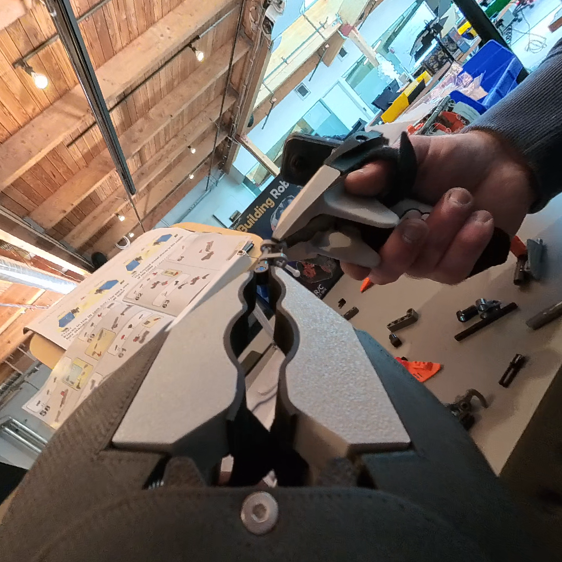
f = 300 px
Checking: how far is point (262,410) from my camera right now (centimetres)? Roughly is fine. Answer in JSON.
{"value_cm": 42}
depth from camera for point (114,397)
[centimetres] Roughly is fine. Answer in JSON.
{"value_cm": 7}
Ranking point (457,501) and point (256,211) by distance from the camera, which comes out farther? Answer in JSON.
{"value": "point (256,211)"}
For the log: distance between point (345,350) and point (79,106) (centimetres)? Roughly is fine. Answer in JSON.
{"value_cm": 428}
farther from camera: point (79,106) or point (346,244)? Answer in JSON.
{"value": "point (79,106)"}
